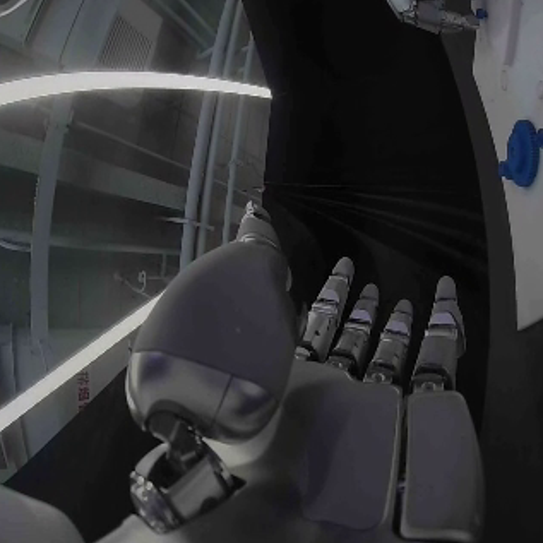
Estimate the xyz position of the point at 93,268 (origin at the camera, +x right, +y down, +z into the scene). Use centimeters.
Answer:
(-171.5, 3.6, 185.5)

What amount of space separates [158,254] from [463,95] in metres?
2.592

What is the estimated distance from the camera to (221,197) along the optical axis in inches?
94.41

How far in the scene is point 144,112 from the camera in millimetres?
1896

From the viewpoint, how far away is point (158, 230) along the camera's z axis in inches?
88.34

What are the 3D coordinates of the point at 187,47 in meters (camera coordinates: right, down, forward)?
(-1.021, -2.064, 2.055)

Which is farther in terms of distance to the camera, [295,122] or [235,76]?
[235,76]

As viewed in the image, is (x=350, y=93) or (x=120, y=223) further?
(x=120, y=223)

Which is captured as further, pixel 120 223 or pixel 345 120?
pixel 120 223

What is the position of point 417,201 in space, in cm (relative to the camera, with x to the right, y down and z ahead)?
(73.3, -26.1, 99.2)

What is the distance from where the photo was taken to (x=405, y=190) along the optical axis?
1040 mm

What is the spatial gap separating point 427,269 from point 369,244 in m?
0.305

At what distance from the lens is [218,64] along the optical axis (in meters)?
2.003

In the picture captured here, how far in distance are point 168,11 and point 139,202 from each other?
1.815m

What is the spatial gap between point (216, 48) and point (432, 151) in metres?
2.271

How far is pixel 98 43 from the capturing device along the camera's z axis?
4.478ft

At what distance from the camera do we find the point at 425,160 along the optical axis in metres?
0.971

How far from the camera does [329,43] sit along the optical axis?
110.3 centimetres

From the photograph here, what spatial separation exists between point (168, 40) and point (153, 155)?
1110mm

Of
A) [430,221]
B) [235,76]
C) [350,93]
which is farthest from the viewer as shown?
[235,76]

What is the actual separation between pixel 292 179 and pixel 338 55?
0.734 m

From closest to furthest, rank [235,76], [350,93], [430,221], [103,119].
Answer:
[430,221], [350,93], [103,119], [235,76]

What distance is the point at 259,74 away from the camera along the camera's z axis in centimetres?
215.3
